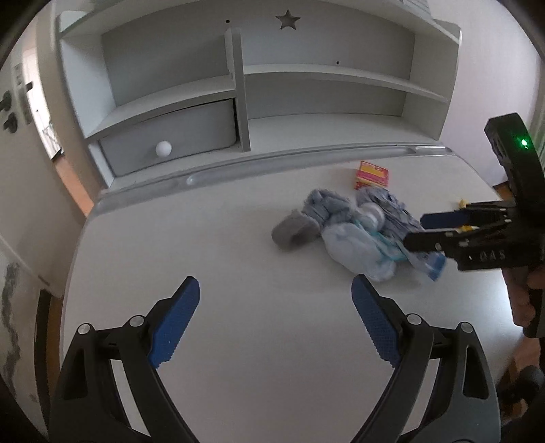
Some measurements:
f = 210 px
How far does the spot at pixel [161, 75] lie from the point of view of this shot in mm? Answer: around 285 mm
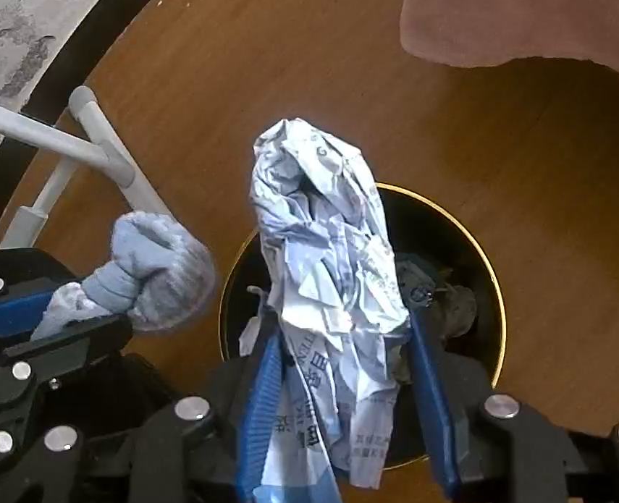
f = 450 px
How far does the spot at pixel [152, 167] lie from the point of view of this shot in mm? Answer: around 767 mm
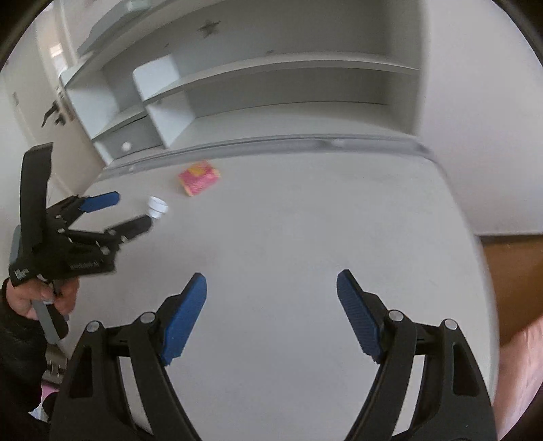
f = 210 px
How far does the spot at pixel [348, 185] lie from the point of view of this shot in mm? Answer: around 234 mm
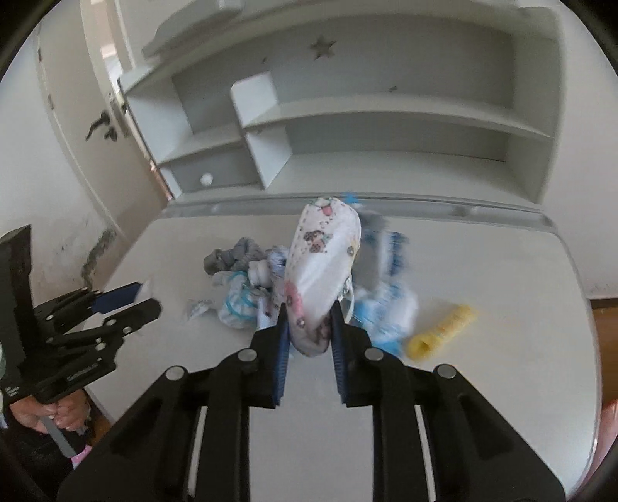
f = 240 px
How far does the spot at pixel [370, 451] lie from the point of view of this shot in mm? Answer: around 130 mm
